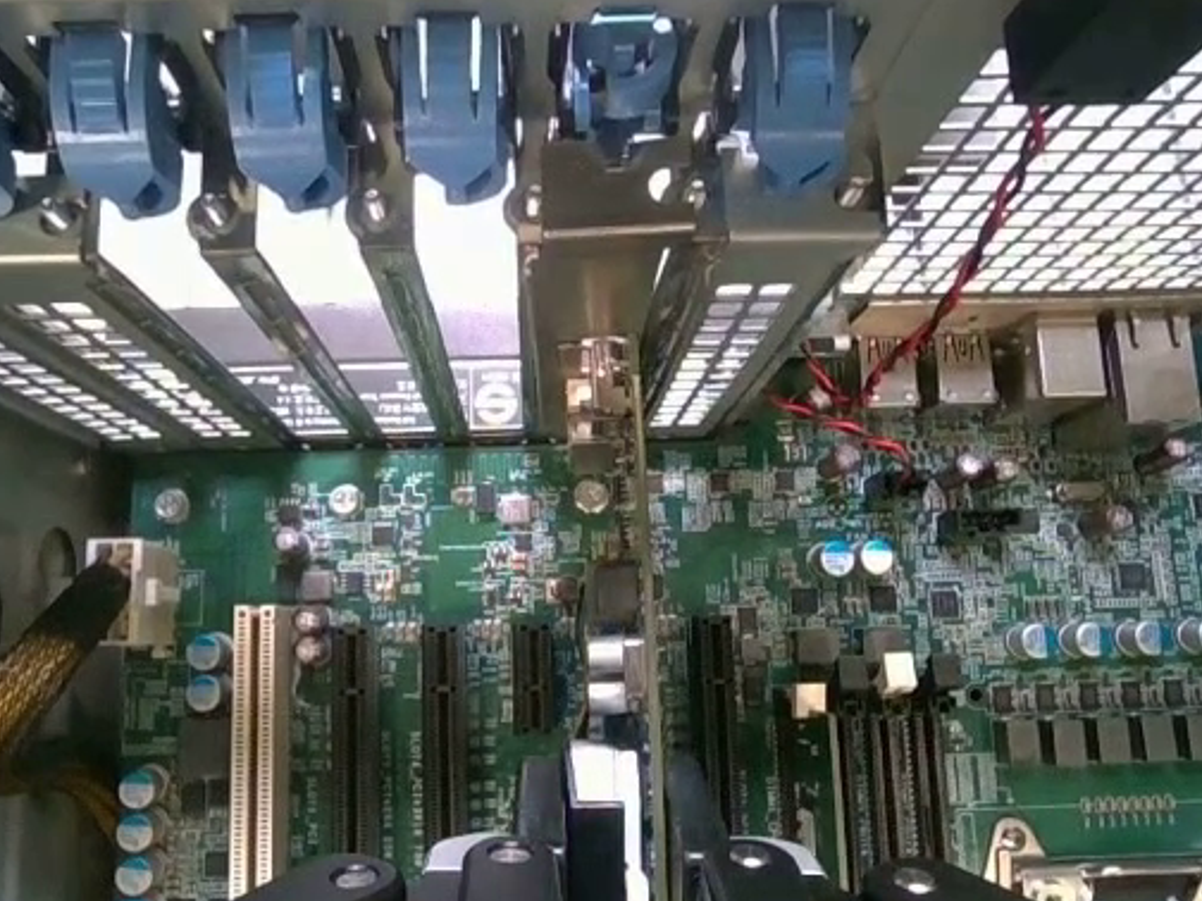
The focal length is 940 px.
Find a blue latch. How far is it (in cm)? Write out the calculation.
Location: (113, 117)
Endpoints: (98, 27), (130, 218)
Size in the image = √((130 - 98)² + (218 - 27)²) = 194 px
Real size ≈ 2.1 cm
Distance from the camera = focal length · real size / size in the image = 940 · 2.1 / 194 = 10.2 cm
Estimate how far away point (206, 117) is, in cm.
11.5
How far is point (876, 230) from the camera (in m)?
0.120
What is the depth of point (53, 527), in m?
0.204
